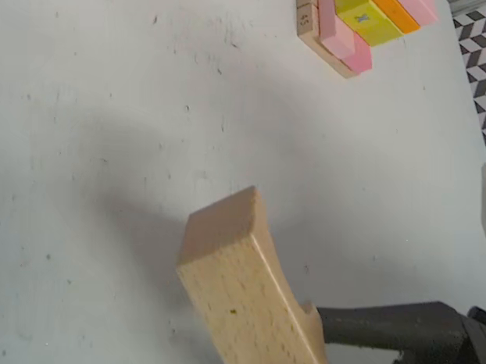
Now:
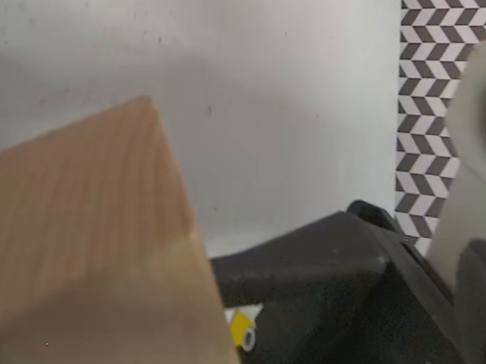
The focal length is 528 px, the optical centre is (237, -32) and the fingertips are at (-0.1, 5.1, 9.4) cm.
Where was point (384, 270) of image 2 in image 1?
[461, 345]
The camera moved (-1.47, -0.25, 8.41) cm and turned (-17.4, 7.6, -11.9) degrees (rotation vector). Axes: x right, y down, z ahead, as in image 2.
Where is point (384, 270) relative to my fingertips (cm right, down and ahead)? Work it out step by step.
Match in image 1: (461, 345)
Lens distortion: small
Corrected for the turn = (461, 345) rotated by (17.4, -7.6, 11.9) degrees = (304, 157)
Parallax in y = 157 − 270 = -113 px
Pixels from centre = 157 − (-32) = 189 px
Depth = (focal length × move down − pixels from centre × move ahead) ÷ parallax = (528 × (-0.25) − 189 × 8.41) ÷ (-113) = (-132 − 1589.49) ÷ (-113) = -1721.49 ÷ (-113) = 15.2 cm
Right of the camera ≈ 4.1 cm
Down from the camera ≈ 8.1 cm
From the fingertips = (right, down, depth) − fingertips = (4.1, 8.1, 15.2) − (-0.1, 5.1, 9.4) = (4.2, 3.0, 5.8) cm
Would the fingertips close on that exact spot? no
